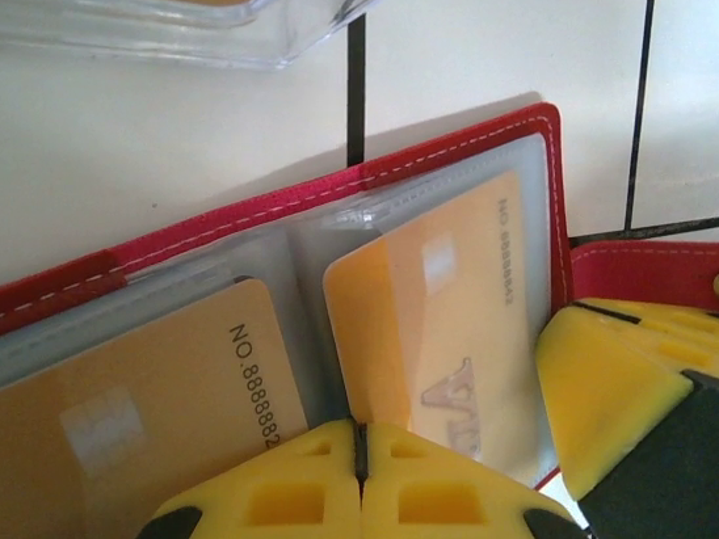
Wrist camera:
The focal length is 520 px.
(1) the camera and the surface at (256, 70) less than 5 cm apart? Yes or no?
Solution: no
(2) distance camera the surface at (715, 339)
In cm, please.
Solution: 11.2 cm
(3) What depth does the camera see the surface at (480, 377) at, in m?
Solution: 0.112 m
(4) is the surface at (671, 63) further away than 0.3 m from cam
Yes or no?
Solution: no
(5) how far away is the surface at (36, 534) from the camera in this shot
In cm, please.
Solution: 6.5 cm
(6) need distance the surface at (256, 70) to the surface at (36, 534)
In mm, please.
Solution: 72 mm
